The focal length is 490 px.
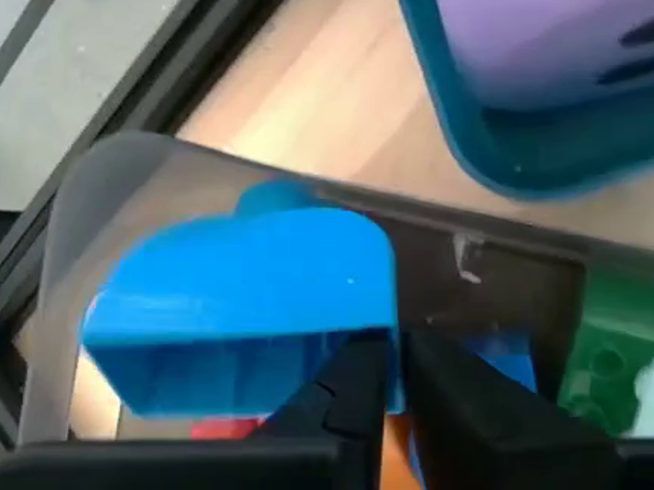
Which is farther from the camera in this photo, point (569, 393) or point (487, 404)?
point (569, 393)

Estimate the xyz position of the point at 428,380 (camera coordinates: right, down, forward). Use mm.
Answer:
(17, 23, 83)

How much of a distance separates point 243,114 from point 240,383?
10.8 cm

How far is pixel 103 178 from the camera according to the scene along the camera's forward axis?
11.1 centimetres

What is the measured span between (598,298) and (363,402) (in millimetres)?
89

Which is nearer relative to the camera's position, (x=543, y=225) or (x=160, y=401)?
(x=160, y=401)

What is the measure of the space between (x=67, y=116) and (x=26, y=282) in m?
1.311

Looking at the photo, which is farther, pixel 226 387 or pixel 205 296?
pixel 226 387

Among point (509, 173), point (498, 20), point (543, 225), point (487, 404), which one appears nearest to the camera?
point (487, 404)

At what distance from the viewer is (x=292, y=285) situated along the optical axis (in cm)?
9.4

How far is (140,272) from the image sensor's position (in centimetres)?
9.5

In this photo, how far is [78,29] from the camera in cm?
130.7

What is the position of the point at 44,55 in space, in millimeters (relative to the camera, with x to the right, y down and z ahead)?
(-769, -517, 1352)

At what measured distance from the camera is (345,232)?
103 millimetres

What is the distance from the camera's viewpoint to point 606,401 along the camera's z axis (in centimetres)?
12.2

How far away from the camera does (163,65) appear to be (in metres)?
0.178

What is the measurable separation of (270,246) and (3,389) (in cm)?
18.3

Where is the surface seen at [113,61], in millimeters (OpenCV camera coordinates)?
(-547, -470, 1269)

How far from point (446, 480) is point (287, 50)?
0.151m

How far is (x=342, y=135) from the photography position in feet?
0.563

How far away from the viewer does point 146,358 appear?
0.361 feet

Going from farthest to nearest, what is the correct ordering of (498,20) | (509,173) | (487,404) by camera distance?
(509,173) > (498,20) > (487,404)

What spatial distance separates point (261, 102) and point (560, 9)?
0.390 feet
